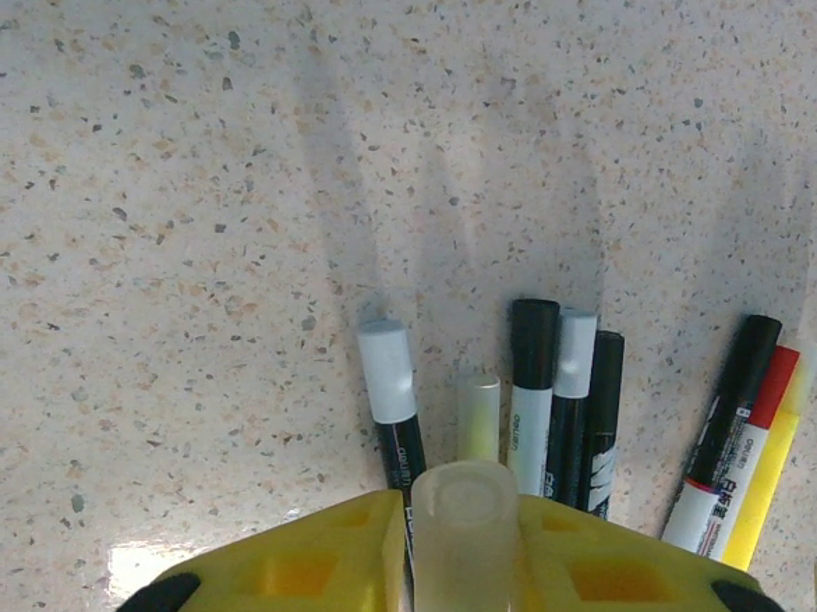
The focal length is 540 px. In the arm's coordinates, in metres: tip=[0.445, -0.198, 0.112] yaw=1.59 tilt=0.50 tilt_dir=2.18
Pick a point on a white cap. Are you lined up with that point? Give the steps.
White cap: pixel (382, 338)
Going straight down, the gripper lands at: (453, 522)
Offset right in the image ≈ 0.012 m (as if seen from straight overhead; perspective puts the point's pixel left of the landing spot)
Offset up in the image ≈ 0.014 m
Image right, in the arm's axes = (cos(yaw), sin(yaw)) = (cos(1.59), sin(1.59)) = (-0.019, 1.000)
Image up, in the arm's axes = (-sin(yaw), cos(yaw)) = (-1.000, -0.019)
Move = offset right · image right + offset up · image up = 0.012 · (-0.019, 1.000) + 0.014 · (-1.000, -0.019) = (-0.014, 0.012) m
New position = tip + move = (0.445, -0.198) + (-0.014, 0.012) = (0.431, -0.186) m
Length of the move = √((-0.014)² + 0.012²) = 0.018 m
Lined up (within 0.02 m)? 0.018 < 0.02, so yes
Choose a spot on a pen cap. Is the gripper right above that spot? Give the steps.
Pen cap: pixel (534, 317)
Going straight down, the gripper lands at: (453, 522)
Offset right in the image ≈ 0.067 m
Offset up in the image ≈ 0.016 m
Image right, in the arm's axes = (cos(yaw), sin(yaw)) = (cos(1.59), sin(1.59)) = (-0.019, 1.000)
Image up, in the arm's axes = (-sin(yaw), cos(yaw)) = (-1.000, -0.019)
Move = offset right · image right + offset up · image up = 0.067 · (-0.019, 1.000) + 0.016 · (-1.000, -0.019) = (-0.017, 0.067) m
New position = tip + move = (0.445, -0.198) + (-0.017, 0.067) = (0.428, -0.131) m
Length of the move = √((-0.017)² + 0.067²) = 0.069 m
Lined up (within 0.02 m)? 0.069 ≥ 0.02, so no
